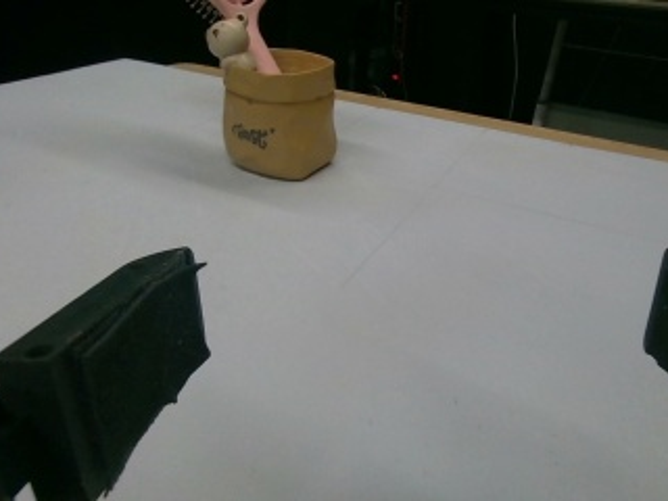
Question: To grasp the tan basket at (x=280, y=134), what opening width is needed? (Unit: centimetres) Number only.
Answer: 7.7

